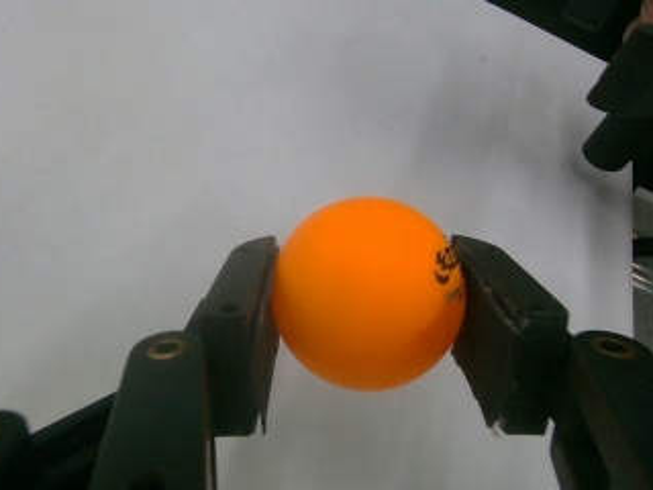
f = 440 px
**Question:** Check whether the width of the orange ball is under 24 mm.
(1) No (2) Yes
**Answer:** (1)

